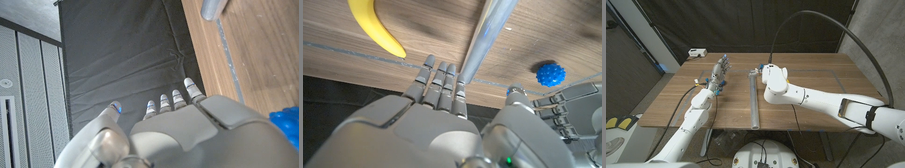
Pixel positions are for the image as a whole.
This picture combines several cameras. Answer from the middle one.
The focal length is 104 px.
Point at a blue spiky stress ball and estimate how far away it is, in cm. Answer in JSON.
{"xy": [550, 74], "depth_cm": 27.0}
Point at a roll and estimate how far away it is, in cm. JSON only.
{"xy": [487, 34], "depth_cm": 19.0}
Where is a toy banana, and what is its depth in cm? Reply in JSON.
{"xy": [378, 28], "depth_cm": 20.8}
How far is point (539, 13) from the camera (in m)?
0.186
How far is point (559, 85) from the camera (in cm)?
37.7
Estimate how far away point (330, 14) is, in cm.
21.4
